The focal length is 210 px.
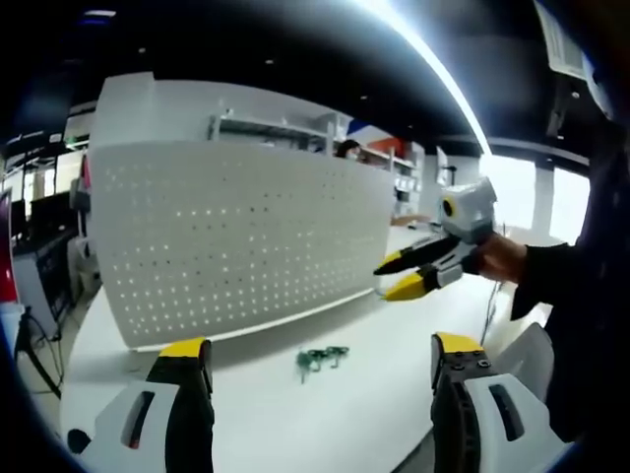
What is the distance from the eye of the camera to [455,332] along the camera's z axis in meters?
0.41

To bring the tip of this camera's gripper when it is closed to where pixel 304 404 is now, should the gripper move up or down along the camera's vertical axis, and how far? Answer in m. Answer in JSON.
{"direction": "down", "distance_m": 0.194}

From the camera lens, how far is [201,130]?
2097 mm

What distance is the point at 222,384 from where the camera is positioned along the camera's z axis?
25.4cm

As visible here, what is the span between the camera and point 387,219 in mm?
598

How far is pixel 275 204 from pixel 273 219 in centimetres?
2.7

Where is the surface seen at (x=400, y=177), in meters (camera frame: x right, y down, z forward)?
(1.676, -1.296, 3.919)

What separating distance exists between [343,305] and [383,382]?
26.9cm

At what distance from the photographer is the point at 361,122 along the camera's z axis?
3.61m

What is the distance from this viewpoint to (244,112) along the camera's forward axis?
2.35 meters

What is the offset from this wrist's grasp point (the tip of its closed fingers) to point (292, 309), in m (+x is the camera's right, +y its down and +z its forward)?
(-0.056, 0.107, 0.337)

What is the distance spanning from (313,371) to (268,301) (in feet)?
0.57

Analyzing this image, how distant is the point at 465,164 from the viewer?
4.11 metres

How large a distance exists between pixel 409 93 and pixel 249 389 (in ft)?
12.12

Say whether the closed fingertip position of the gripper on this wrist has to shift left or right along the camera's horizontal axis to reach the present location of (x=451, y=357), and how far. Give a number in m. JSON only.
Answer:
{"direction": "right", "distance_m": 0.065}

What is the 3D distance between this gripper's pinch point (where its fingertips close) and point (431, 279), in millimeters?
170

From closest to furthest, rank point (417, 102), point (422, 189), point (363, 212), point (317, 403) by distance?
point (317, 403)
point (363, 212)
point (417, 102)
point (422, 189)

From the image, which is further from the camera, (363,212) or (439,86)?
(439,86)

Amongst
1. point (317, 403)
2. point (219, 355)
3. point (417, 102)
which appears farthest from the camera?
point (417, 102)

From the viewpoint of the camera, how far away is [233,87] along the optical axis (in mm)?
2119

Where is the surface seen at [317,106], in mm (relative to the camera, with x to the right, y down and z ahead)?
(-13, -2235, 2974)

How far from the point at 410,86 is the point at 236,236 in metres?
3.34

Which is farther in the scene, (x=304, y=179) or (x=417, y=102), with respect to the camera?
(x=417, y=102)

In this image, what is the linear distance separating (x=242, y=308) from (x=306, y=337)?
145mm

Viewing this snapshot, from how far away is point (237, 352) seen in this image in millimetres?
337

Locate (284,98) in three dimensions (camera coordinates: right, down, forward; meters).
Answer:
(-0.503, -2.165, 2.605)

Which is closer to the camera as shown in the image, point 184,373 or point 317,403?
point 184,373
